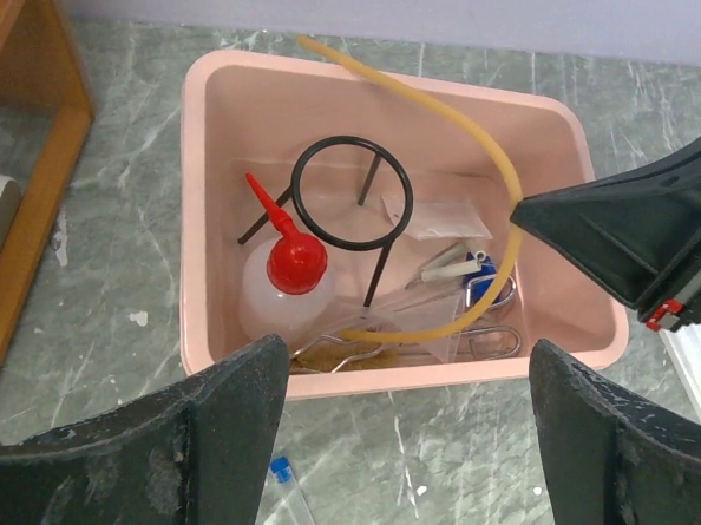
Query: If the tube seen at (438, 333) tows the red-capped squeeze bottle seen at (288, 282) behind it, which way is the pair heading in the image, right or left? Format: JSON
Result: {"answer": "right"}
Query: Which way would you flick the tube seen at (438, 333), right or left from the camera's view, to widen its gap to the red-capped squeeze bottle seen at (288, 282)? Format: JSON
Result: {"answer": "right"}
